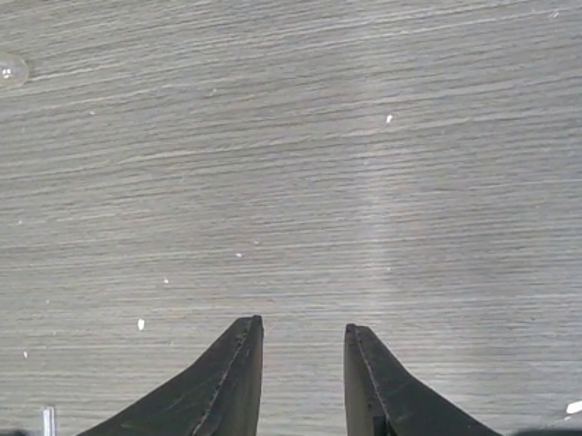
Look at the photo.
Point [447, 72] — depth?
It's 29.3 centimeters away.
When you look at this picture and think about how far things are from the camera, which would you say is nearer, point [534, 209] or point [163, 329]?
Pretty sure it's point [534, 209].
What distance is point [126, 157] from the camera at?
Depth: 34.2 centimeters.
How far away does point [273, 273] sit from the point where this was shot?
Depth: 31.7 centimeters.
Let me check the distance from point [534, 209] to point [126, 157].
roughly 21.4 centimeters
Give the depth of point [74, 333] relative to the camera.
About 35.1 centimeters from the camera.
